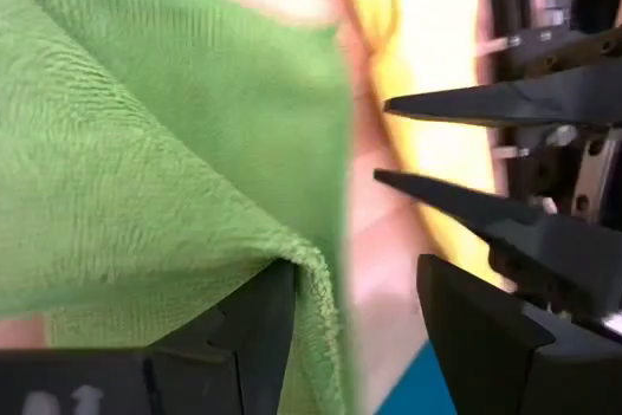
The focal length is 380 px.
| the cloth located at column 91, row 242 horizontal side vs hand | Left |
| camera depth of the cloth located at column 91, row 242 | 109 mm |
